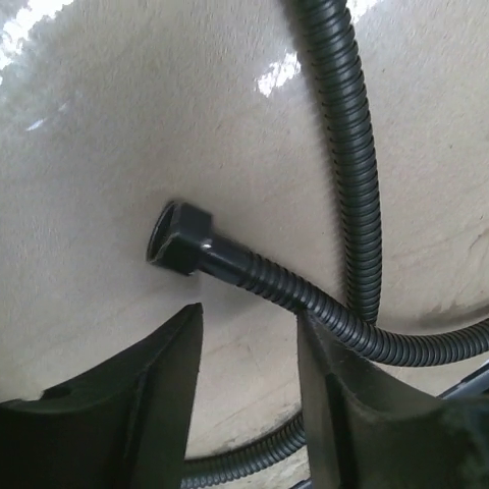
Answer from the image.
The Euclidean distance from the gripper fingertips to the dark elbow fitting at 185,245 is 4.0 cm.
